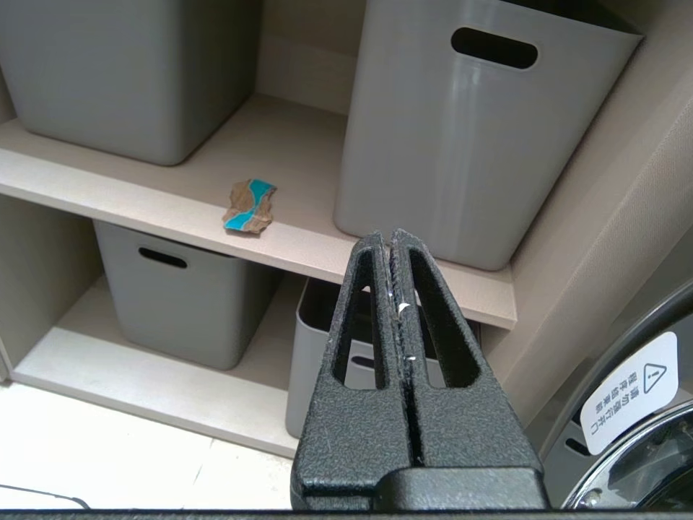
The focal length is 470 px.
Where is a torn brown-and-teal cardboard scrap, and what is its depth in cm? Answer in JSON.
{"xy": [250, 206], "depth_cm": 61.3}
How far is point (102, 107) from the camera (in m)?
0.599
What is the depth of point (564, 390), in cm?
46.7
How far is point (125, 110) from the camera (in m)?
0.595
